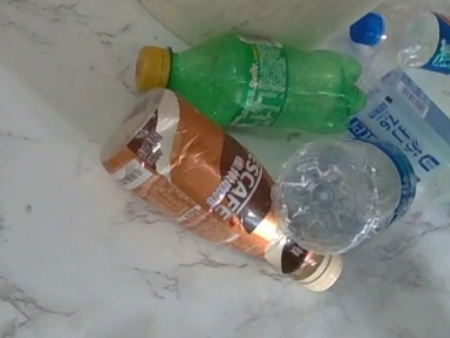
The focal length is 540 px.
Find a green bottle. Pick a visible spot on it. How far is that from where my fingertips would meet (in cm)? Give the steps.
Where the fingertips would meet: pixel (254, 275), depth: about 9.5 cm
Green bottle: pixel (243, 81), depth: about 34.4 cm
Ahead = object depth - fingertip depth = 34.4 - 9.5 = 24.9 cm
Right of the fingertips: about -0.5 cm
Down from the fingertips: about -4.6 cm
Total distance = sqrt(ahead^2 + right^2 + down^2) = sqrt(24.9^2 + (-0.5)^2 + (-4.6)^2) = 25.3 cm
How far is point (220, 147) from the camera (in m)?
0.30
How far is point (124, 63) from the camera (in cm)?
36.5
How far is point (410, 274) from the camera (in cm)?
41.5
